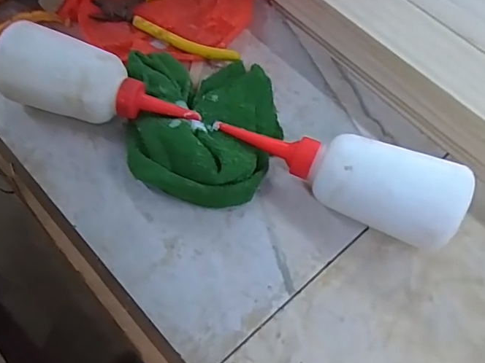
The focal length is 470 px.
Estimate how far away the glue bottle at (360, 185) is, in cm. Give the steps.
Endpoints: (213, 126), (471, 200)
Physical span ≈ 19.2 cm
Apparent span = √((471 - 213)² + (200 - 126)²) = 268 px
Distance = focal length · physical span / apparent span = 470 · 19.2 / 268 = 33.7 cm
